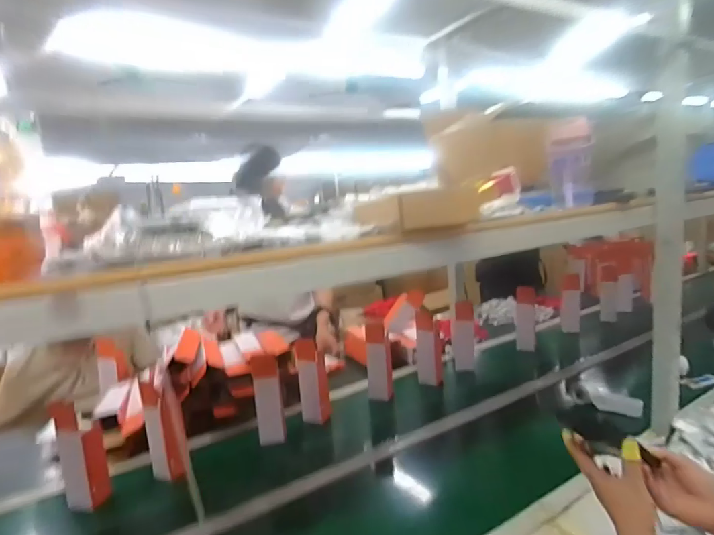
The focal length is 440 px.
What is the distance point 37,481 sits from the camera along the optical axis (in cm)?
115.4

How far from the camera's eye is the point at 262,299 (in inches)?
68.07

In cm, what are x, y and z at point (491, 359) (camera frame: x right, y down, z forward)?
(50.6, 34.4, 167.0)

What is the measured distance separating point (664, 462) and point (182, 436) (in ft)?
2.986

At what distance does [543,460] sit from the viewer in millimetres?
1658

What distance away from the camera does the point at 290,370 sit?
127.9 centimetres

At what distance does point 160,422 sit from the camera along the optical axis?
0.977m

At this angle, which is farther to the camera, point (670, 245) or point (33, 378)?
point (33, 378)

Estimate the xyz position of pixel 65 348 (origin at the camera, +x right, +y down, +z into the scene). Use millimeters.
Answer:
(-1019, 285, 1552)

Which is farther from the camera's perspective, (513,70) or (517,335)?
(517,335)

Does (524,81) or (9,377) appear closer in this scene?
(524,81)

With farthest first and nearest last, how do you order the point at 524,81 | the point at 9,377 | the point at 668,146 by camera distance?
the point at 9,377 > the point at 524,81 > the point at 668,146

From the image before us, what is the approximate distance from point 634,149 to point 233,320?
4.456ft

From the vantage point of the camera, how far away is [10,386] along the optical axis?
4.963 feet

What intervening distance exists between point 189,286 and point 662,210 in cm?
147.1

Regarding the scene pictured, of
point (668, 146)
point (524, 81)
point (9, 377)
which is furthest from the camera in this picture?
point (9, 377)

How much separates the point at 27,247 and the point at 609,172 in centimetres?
119.4

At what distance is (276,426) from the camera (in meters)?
1.094

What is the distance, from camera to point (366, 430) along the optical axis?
1.287 meters

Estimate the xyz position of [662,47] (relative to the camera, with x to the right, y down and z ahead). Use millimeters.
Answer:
(641, -462, 932)

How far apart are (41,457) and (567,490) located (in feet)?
4.265

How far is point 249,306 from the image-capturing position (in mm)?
1730

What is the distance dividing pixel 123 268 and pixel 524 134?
0.965m
